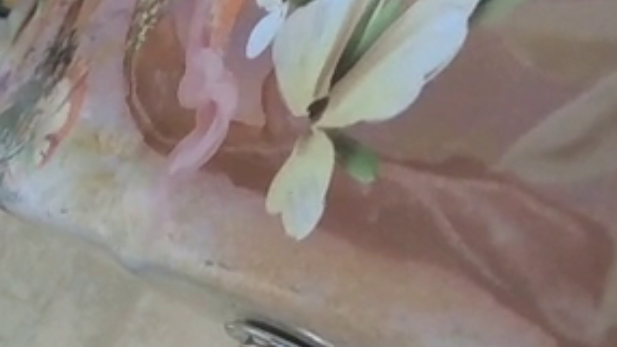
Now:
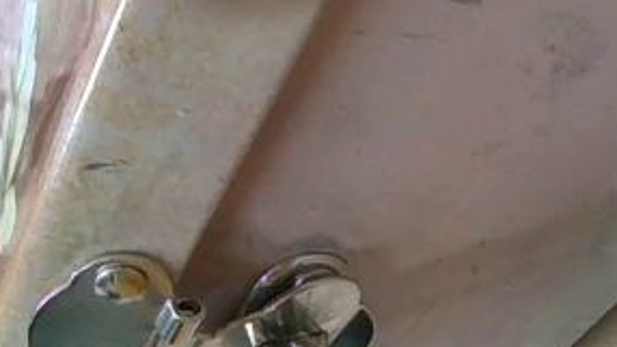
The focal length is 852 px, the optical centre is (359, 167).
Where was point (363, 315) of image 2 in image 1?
moved
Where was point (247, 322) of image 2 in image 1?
moved
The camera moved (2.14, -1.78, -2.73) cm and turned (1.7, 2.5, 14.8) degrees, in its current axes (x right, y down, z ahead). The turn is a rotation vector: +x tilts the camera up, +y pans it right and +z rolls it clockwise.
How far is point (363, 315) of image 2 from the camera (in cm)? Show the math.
Same point in image 1: it moved, so can't triangulate
Estimated depth ≈ 10.2 cm
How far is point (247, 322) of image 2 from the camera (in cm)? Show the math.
Same point in image 1: it moved, so can't triangulate
Estimated depth ≈ 9.2 cm
